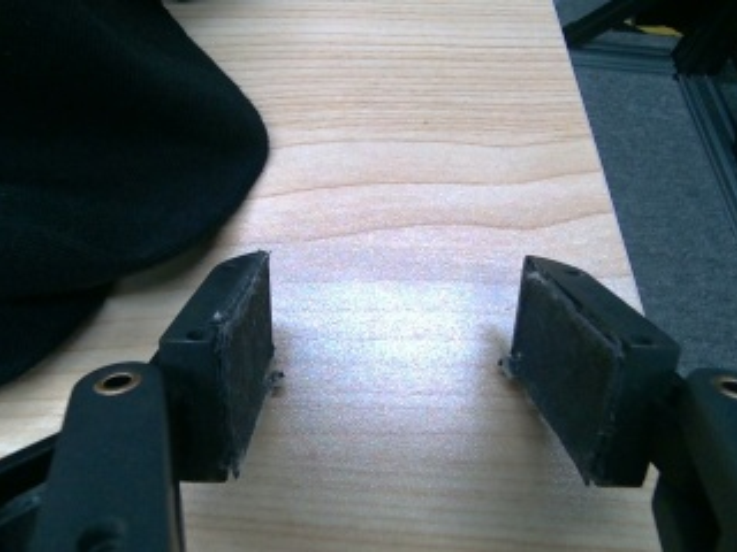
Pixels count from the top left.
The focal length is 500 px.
**Say how far the spot at pixel (533,148) is from the spot at pixel (153,300). Use inches. Leave out the unit.**
4.1

**How far off is the spot at pixel (321,445) from whoever took this picture in inches? Leave out the unit.**
3.7

**Which would the camera see as farther away: the spot at pixel (31,426) or the spot at pixel (247,215)?**
spot at pixel (247,215)

**Give the 3D distance separating the spot at pixel (321,445) and the spot at pixel (556,77). Use inches. Leave out the unit.**
5.0

**How far is it from the spot at pixel (247,215) over to the spot at pixel (31,426) in inches? Leave out the unit.**
2.5

**Need the closer of the spot at pixel (556,77) and the spot at pixel (153,300) to the camera.**
spot at pixel (153,300)

